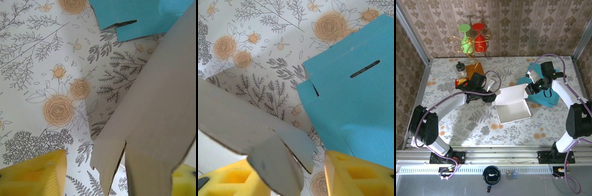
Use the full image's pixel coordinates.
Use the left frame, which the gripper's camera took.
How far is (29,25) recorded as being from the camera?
0.225m

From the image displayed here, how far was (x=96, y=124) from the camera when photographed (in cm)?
22.1

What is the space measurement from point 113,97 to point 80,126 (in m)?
0.062

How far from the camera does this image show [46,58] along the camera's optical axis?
8.74 inches

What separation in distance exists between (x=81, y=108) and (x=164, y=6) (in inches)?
8.53

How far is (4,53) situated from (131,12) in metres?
0.195

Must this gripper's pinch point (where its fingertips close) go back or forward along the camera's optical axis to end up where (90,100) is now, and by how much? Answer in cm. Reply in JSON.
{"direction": "forward", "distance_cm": 13.1}

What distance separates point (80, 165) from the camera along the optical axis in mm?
206

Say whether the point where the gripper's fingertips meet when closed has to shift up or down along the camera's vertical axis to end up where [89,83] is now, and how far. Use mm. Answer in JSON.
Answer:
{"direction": "up", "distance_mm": 55}

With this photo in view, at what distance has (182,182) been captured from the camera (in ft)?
0.194

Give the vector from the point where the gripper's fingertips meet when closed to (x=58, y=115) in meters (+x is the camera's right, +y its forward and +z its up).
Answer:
(-0.051, 0.118, 0.012)

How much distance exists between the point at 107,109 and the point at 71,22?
0.143 m

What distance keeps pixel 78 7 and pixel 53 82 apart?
0.129 metres

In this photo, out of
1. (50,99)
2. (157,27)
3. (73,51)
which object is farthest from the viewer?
(157,27)

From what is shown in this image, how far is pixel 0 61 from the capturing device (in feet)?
0.680

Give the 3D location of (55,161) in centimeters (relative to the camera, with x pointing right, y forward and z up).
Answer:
(-2.0, 7.3, -3.0)

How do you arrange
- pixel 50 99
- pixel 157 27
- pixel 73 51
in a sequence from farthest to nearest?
pixel 157 27
pixel 73 51
pixel 50 99

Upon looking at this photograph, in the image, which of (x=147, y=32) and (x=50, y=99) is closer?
(x=50, y=99)

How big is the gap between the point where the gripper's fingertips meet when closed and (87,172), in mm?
129

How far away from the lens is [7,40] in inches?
8.44

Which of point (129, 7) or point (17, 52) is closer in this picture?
point (17, 52)

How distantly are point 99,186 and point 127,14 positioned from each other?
249mm

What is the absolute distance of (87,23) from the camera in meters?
0.247

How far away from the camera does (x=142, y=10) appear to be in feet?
0.825

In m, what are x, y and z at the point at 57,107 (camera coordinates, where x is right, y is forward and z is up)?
(-0.055, 0.213, -0.012)

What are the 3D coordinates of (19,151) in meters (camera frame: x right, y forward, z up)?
(-0.097, 0.193, -0.066)

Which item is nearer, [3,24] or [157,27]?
[3,24]
